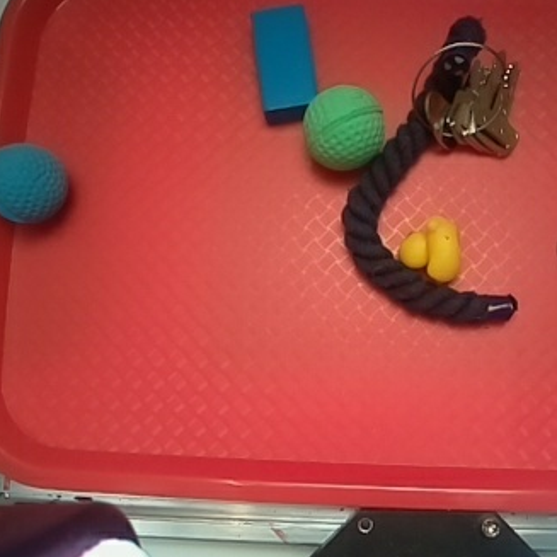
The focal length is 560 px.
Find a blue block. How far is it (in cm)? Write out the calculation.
Pixel: (283, 62)
Edges: (278, 8), (293, 121)
Apparent span = sqrt((293 - 278)^2 + (121 - 8)^2) = 114 px
Actual span ≈ 6.4 cm
Distance = focal length * actual span / apparent span = 560 * 6.4 / 114 = 31.4 cm
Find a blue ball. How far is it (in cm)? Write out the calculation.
Pixel: (26, 184)
Edges: (25, 143), (25, 223)
Apparent span = 223 - 143 = 80 px
Actual span ≈ 4.1 cm
Distance = focal length * actual span / apparent span = 560 * 4.1 / 80 = 28.7 cm
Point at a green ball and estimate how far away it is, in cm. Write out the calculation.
Pixel: (343, 128)
Edges: (344, 86), (344, 171)
Apparent span = 171 - 86 = 85 px
Actual span ≈ 4.2 cm
Distance = focal length * actual span / apparent span = 560 * 4.2 / 85 = 27.7 cm
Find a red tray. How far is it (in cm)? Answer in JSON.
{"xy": [336, 413], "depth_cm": 29.1}
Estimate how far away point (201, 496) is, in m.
0.28
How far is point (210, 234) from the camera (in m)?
0.30
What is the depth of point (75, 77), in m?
0.31
